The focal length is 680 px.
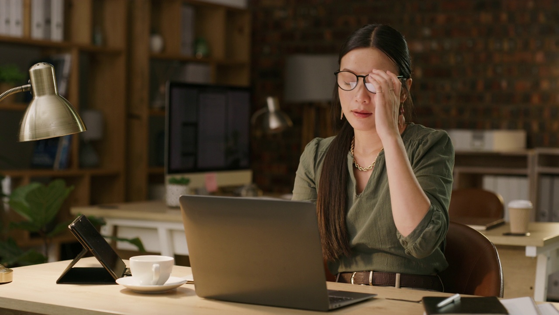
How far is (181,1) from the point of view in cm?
466

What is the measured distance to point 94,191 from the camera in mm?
4410

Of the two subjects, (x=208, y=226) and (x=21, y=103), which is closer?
(x=208, y=226)

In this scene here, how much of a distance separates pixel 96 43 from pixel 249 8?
1.67m

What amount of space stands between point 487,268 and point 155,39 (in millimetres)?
3385

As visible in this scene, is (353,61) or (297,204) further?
(353,61)

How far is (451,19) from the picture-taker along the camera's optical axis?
484 cm

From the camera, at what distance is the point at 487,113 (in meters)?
4.78

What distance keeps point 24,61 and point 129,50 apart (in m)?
0.68

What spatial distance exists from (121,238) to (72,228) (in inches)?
54.9

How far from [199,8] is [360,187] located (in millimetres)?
3620

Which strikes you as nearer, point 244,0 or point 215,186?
point 215,186

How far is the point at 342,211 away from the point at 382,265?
0.16 m

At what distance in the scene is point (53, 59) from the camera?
405cm

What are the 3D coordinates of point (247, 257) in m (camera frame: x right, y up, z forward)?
(-0.06, -0.18, 1.23)

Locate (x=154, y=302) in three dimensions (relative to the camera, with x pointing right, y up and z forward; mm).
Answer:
(-234, -273, 1270)

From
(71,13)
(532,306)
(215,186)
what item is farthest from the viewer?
(71,13)

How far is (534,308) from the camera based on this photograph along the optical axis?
1128 mm

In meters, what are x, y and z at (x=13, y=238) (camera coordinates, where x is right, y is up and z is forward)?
(-1.46, -0.44, 3.71)

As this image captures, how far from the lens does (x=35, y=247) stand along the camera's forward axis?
3.92 metres

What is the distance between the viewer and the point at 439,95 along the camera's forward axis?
4.90 metres

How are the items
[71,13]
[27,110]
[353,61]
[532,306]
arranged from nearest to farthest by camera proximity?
[532,306], [27,110], [353,61], [71,13]

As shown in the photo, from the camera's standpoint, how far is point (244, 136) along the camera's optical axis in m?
3.71
